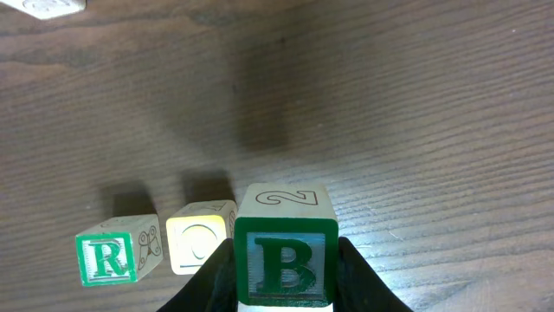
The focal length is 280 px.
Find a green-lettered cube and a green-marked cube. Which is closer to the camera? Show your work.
Green-lettered cube: pixel (119, 254), depth ≈ 14.3 cm
Green-marked cube: pixel (286, 224), depth ≈ 7.8 cm
Depths: 7.8 < 14.3
Answer: green-marked cube
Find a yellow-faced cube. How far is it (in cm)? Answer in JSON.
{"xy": [201, 224], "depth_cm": 13.9}
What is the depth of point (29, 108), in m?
0.169
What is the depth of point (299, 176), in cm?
16.5
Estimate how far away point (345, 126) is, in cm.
16.1
